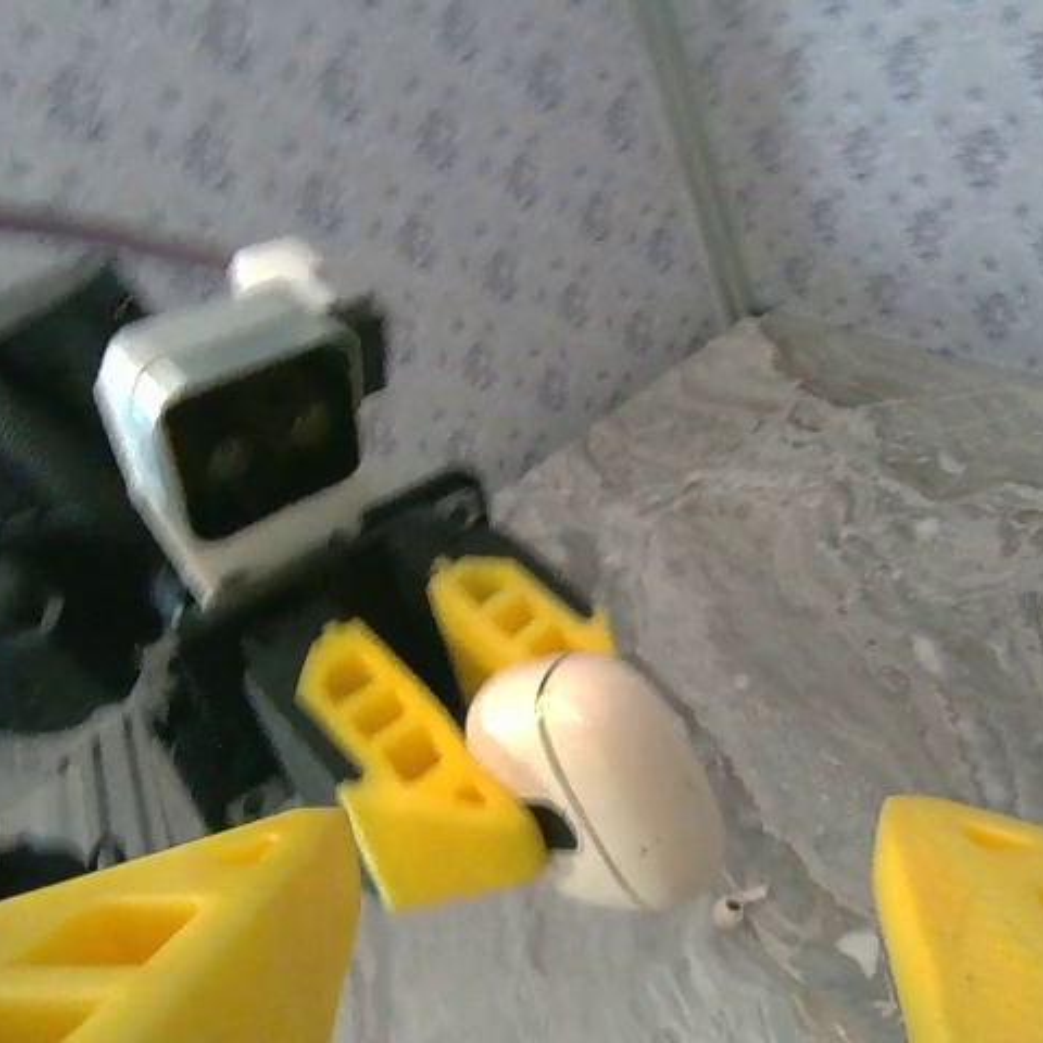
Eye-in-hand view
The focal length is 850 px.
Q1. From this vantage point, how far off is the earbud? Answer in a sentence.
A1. It's roughly 0.147 m from the lens.

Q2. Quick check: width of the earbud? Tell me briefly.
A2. Best guess: 0.030 m.

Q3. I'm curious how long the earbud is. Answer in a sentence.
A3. I'd say 0.052 m.

